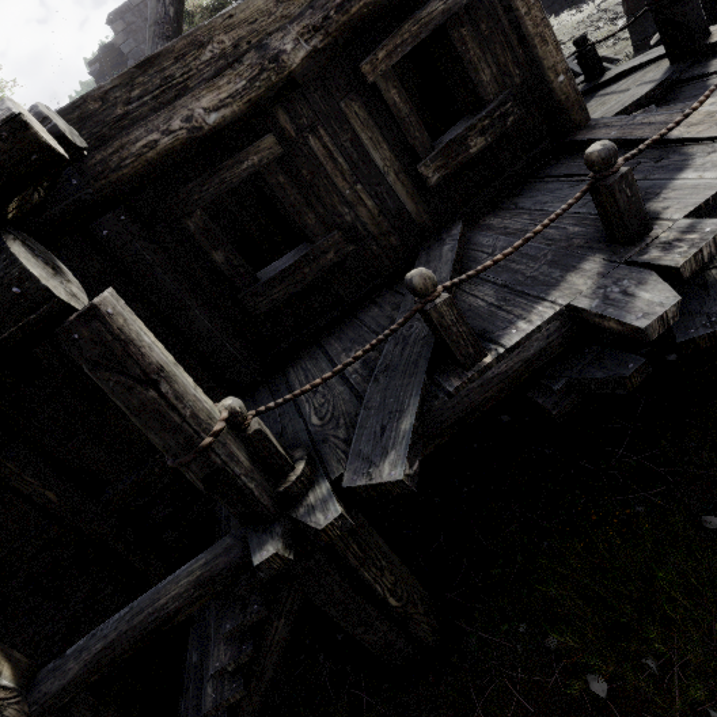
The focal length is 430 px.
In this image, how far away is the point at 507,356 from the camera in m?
3.13

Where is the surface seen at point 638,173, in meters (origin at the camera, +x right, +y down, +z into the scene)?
(2.51, -1.65, 4.07)

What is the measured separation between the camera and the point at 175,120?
13.3 feet

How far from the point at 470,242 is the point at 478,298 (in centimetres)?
111

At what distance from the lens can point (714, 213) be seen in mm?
3332

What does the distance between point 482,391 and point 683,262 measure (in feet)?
4.85

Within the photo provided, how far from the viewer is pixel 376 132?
4.71 meters

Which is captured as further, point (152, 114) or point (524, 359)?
point (152, 114)

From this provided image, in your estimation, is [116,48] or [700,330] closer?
[700,330]

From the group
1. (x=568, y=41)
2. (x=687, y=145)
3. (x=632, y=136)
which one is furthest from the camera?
(x=568, y=41)

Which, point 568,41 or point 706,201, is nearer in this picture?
point 706,201

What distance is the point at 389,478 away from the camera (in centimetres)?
266

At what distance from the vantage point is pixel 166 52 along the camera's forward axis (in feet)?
13.0

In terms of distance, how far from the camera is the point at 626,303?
287 centimetres

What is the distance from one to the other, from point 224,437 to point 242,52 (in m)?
3.63

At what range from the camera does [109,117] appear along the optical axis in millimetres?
3978

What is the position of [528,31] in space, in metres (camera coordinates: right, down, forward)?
(1.78, -3.42, 4.79)

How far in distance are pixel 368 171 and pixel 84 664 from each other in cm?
499

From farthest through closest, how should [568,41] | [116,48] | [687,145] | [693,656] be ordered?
[116,48]
[568,41]
[687,145]
[693,656]

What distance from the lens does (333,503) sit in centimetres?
277

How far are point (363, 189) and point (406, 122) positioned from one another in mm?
790

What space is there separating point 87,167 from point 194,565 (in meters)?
3.64

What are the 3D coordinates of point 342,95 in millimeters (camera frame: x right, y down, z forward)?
(-167, -2645, 4520)
